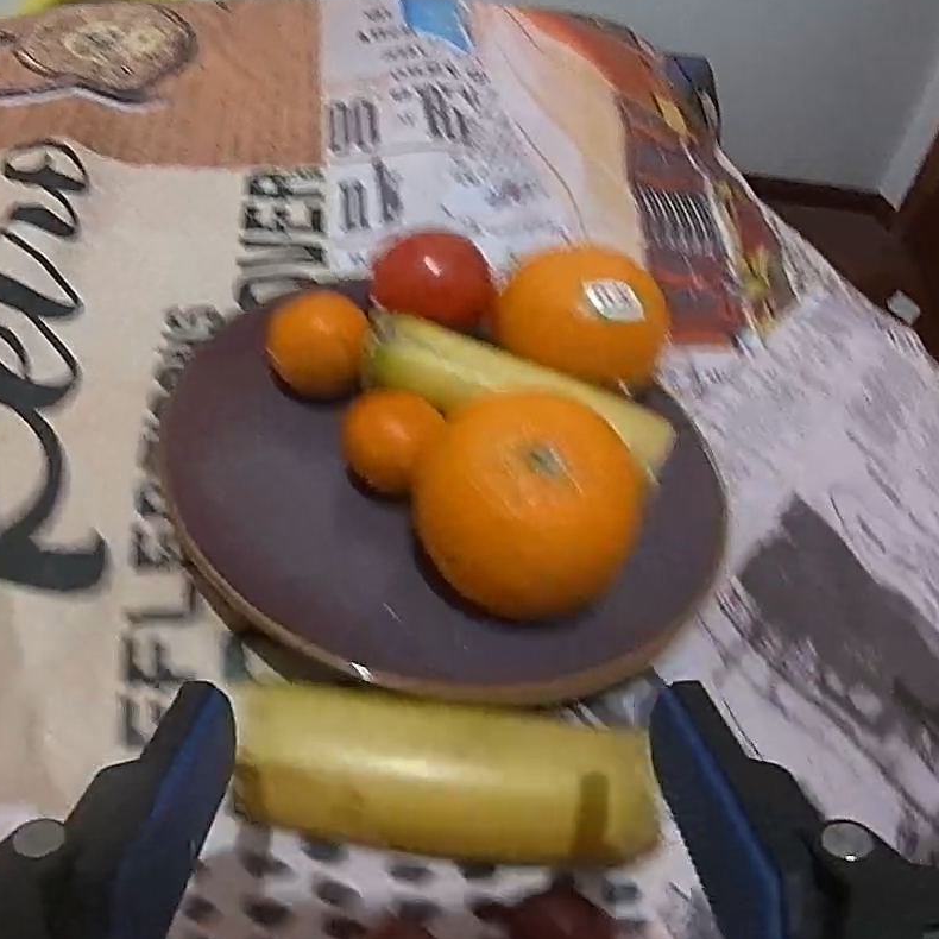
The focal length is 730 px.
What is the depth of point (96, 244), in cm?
30.2
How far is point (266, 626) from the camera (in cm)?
17.9
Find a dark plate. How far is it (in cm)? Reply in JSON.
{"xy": [315, 560], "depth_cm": 21.1}
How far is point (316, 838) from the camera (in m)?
0.17
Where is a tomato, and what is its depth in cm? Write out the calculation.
Location: (434, 276)
Edge pixels: (376, 259), (493, 291)
Size in the image = √((493 - 376)² + (291 - 259)²) = 121 px
Actual size ≈ 4.6 cm
Distance = focal length × actual size / size in the image = 730 × 4.6 / 121 = 27.8 cm
